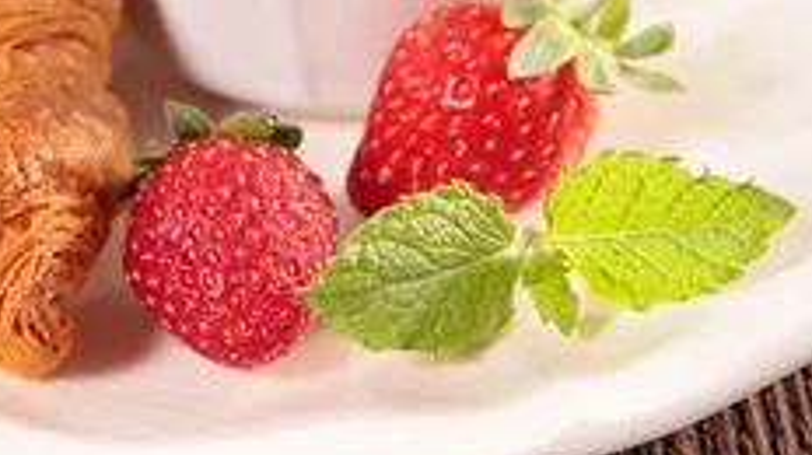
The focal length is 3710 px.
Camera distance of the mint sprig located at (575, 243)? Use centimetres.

39.7 cm

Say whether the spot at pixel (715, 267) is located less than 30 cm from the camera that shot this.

nope

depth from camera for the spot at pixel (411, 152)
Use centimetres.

41.5 cm

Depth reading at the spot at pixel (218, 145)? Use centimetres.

40.5 cm

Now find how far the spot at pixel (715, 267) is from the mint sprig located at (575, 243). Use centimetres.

1.6 cm

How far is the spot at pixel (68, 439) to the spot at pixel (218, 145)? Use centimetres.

3.7 cm

